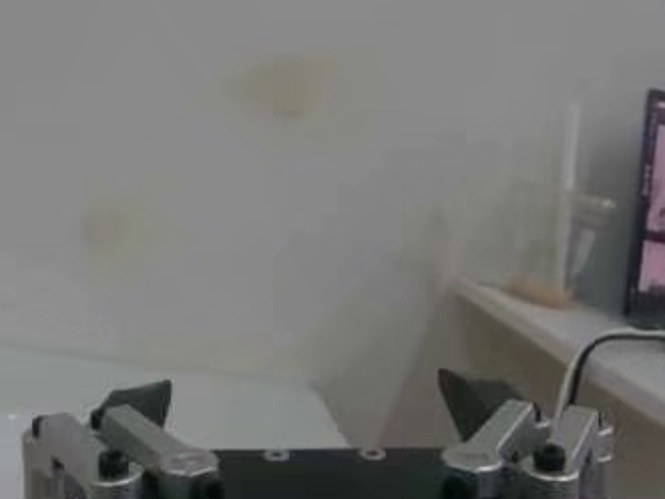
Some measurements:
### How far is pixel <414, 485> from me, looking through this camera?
approx. 15.6 cm

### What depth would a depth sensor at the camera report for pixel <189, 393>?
approx. 66.6 cm

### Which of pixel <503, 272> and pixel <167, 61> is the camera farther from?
pixel <503, 272>

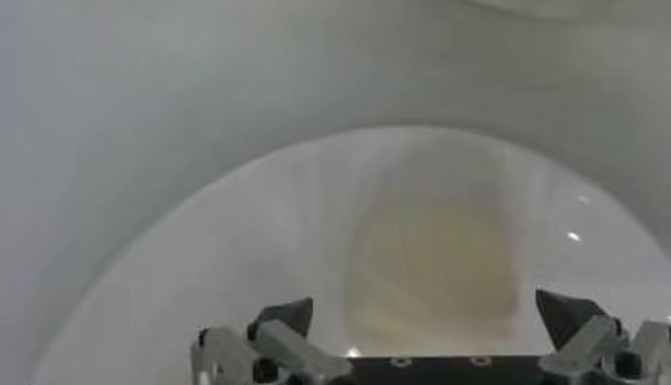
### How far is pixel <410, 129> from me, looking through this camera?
approx. 22.7 cm

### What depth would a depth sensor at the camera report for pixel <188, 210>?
approx. 22.2 cm

